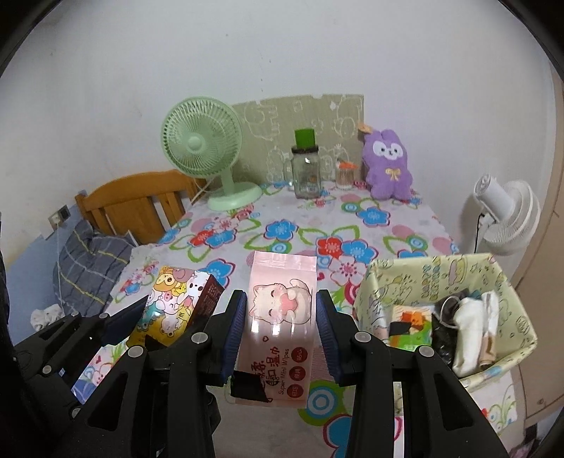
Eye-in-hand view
Q: How far off is the spot at pixel (107, 193) from whoever took this picture?
[1] 15.7 in
[2] 32.0 in
A: 2
Q: Who's closer to the camera, the spot at pixel (411, 106) or the spot at pixel (273, 294)?
[1] the spot at pixel (411, 106)
[2] the spot at pixel (273, 294)
A: 2
Q: closer one? the spot at pixel (448, 145) / the spot at pixel (110, 255)
[1] the spot at pixel (448, 145)
[2] the spot at pixel (110, 255)
A: 1
